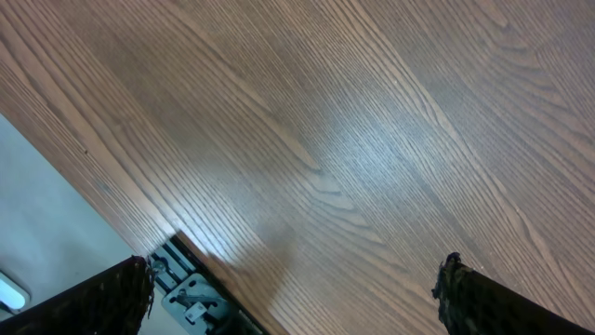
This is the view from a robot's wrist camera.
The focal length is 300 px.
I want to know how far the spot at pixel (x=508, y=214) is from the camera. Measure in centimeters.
roughly 39.2 centimeters
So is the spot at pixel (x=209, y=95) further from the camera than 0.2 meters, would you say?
yep
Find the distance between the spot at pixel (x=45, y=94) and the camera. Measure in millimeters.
roughly 378 millimeters
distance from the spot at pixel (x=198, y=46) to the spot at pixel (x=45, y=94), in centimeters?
roughly 20.6 centimeters
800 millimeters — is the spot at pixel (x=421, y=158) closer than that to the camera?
yep
